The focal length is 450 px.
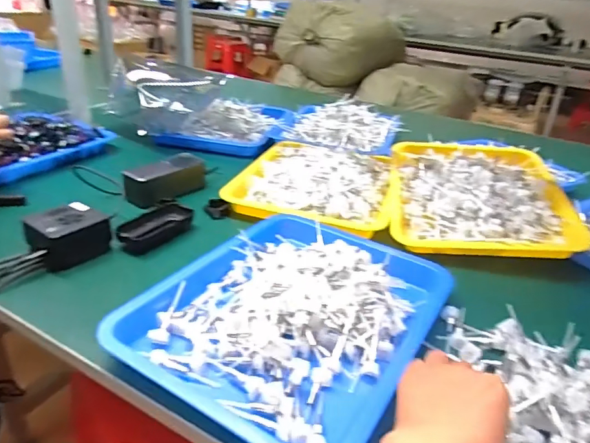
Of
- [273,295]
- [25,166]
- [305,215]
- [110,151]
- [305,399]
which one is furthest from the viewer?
[110,151]

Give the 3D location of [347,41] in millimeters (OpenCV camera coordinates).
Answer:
(263, -895, 2241)

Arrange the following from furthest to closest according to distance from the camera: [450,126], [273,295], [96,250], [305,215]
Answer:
[450,126] > [305,215] > [96,250] > [273,295]

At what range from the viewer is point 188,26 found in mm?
1154

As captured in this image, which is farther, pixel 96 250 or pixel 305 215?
pixel 305 215

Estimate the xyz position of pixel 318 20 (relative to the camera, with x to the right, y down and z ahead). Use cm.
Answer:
(11.6, -99.6, 223.8)

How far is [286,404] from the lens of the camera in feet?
1.25

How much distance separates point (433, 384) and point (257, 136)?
743 millimetres

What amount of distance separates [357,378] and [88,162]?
2.298 feet

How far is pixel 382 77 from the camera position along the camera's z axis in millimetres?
2083

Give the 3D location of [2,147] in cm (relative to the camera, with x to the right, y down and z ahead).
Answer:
(-51.5, -13.0, 79.8)

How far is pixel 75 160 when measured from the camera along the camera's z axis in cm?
86.0

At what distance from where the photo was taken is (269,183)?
74.3 cm

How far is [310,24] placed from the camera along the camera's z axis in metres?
2.26

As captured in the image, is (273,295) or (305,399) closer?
(305,399)

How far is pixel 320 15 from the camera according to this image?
2.22 m

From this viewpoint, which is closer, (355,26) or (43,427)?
(43,427)

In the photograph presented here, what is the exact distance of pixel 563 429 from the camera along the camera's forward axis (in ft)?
1.20

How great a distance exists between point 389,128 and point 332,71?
1.37m

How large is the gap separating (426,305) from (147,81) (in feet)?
2.16

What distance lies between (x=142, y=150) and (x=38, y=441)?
31.14 inches

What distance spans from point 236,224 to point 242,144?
309 millimetres

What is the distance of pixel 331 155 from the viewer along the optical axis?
0.82 meters
